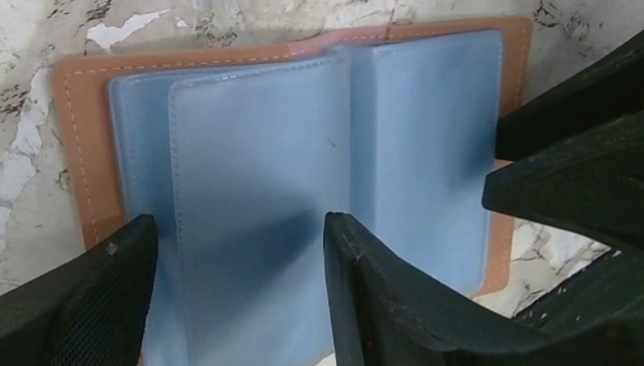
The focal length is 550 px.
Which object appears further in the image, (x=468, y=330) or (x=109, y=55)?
(x=109, y=55)

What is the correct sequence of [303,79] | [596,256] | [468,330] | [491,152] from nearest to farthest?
[468,330]
[303,79]
[491,152]
[596,256]

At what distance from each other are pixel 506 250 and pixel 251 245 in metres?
0.118

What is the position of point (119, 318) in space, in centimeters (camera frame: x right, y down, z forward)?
(-3.8, 2.6, 10.3)

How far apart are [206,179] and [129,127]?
0.080 feet

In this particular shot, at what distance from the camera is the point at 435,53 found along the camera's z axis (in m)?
0.171

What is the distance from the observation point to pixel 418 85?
0.559 feet

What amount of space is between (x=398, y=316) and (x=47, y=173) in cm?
9.9

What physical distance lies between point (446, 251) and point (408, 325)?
0.129m

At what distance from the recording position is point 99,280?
0.093 metres

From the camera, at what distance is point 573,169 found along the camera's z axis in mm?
160

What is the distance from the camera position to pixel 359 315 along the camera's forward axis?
9.8 cm

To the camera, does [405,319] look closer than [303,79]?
Yes

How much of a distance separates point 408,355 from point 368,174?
107 millimetres

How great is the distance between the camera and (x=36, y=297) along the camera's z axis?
0.084m

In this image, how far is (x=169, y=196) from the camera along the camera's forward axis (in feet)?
0.470

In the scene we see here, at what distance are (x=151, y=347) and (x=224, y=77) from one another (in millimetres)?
81

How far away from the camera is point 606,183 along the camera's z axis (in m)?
0.159

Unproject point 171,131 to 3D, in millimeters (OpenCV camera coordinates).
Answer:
(-38, -13, 137)

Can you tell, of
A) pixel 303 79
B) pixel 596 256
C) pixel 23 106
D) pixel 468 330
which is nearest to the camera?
pixel 468 330

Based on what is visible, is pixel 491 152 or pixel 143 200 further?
pixel 491 152

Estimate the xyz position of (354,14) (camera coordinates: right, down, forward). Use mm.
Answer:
(9, -49, 161)

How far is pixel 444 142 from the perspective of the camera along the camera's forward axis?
18.3 cm
